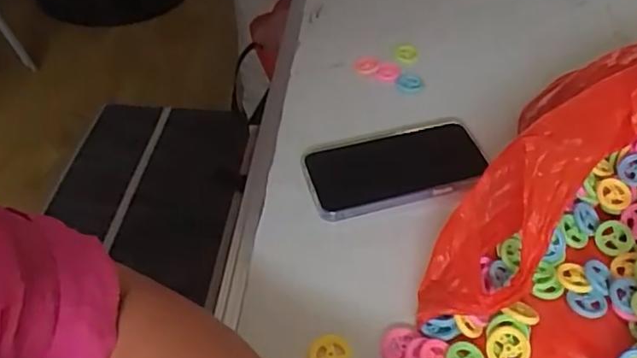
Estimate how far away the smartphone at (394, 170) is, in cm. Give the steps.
Edge pixels: (310, 189), (479, 147)
Actual size parallel to the image plane ≈ 15.6 cm
Apparent size = √((479 − 310)² + (189 − 147)²) = 174 px
Focal length ≈ 600 px
Distance from the camera = focal length × actual size / apparent size = 600 × 15.6 / 174 = 53.8 cm
